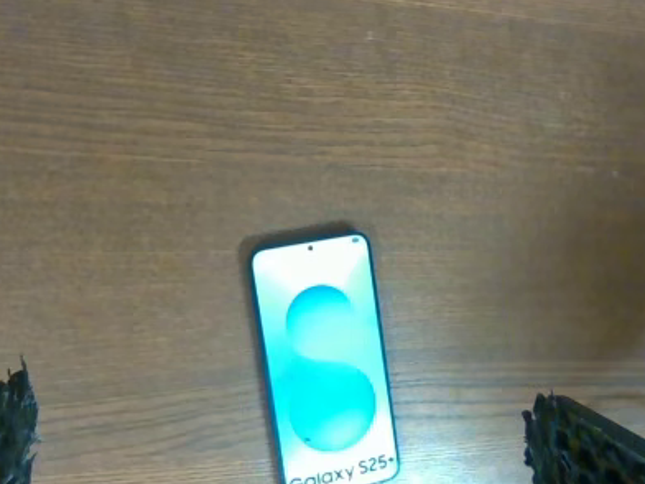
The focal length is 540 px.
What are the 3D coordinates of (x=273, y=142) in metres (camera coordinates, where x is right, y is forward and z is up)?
(-0.030, 0.321, 0.060)

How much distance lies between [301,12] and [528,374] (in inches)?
11.22

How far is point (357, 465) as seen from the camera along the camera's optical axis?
0.33 m

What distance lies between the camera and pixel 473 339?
36.6 centimetres

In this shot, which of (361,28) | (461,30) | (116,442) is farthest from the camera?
(461,30)

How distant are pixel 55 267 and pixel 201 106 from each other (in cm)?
12.3

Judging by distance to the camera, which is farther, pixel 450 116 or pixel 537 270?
pixel 537 270

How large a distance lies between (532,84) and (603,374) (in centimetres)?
21.4

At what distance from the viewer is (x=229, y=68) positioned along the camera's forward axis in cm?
31.2

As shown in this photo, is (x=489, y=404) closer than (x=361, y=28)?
No

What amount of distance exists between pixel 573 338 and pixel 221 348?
0.820 ft

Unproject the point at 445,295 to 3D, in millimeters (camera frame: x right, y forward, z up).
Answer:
(80, 358, -35)

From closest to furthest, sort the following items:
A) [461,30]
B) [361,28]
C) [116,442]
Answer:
[116,442], [361,28], [461,30]

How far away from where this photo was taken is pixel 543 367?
38.3cm

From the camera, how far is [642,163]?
406 millimetres

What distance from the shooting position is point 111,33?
29.1cm

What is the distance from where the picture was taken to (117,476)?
298 mm

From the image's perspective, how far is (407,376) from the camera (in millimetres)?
351

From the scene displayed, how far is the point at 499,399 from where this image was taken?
1.224 ft

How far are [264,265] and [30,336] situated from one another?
0.439ft

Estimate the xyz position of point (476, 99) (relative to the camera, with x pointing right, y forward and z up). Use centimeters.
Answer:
(10.3, 36.2, 9.6)

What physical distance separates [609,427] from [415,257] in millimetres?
270
